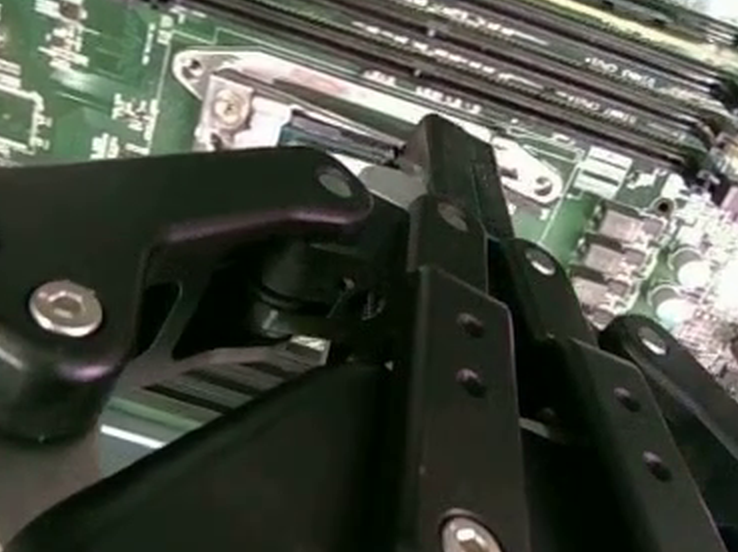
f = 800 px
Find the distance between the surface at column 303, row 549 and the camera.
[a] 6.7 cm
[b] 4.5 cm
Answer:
a
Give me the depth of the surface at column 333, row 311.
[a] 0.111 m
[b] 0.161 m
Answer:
a
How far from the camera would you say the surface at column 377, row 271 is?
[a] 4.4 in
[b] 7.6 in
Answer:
a
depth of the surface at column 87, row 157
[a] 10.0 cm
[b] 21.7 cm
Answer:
b
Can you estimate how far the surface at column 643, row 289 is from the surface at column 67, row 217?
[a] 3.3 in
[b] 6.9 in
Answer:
b
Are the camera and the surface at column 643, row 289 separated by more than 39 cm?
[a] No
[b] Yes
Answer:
a
